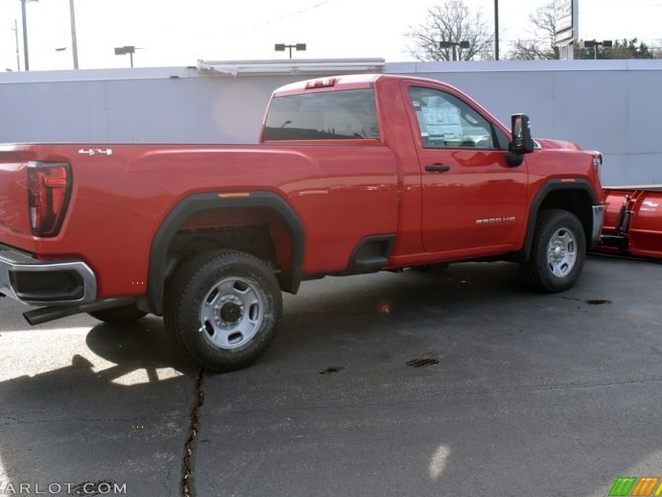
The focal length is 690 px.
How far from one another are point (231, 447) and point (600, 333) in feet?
10.9

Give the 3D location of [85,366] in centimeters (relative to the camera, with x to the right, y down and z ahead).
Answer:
(-176, 85, 499)

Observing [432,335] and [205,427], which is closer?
[205,427]

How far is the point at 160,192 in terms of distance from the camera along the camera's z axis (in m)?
4.26

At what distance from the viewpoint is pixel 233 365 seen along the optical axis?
187 inches

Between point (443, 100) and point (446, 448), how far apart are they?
3.36 metres

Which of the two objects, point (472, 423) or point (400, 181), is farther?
point (400, 181)

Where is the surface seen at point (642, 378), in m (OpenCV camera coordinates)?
(2.01, 0.84, 4.53)

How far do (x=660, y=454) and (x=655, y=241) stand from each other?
5807 mm

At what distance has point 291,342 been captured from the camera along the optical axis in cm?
557

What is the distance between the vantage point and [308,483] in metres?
3.23

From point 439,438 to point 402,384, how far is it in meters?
0.85

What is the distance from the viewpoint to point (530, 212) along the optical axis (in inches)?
257

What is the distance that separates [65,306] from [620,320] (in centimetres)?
443

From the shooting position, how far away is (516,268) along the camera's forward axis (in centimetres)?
862

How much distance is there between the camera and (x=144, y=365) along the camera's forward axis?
501 centimetres

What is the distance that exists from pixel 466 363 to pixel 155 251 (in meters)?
2.27

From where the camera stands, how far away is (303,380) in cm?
464

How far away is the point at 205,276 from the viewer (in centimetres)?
456

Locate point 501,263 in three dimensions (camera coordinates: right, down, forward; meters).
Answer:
(2.22, 0.19, 9.07)

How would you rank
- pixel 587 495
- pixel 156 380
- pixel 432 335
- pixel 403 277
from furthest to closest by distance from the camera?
pixel 403 277
pixel 432 335
pixel 156 380
pixel 587 495

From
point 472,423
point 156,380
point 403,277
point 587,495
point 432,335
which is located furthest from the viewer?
point 403,277
